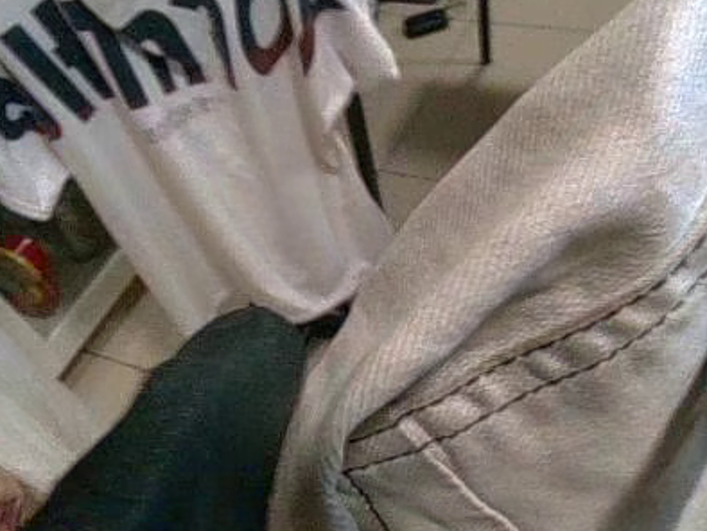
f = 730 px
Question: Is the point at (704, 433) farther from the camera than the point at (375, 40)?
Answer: No

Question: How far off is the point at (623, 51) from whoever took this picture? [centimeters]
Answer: Around 8.9 centimeters

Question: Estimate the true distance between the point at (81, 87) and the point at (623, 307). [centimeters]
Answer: Around 68.1 centimeters

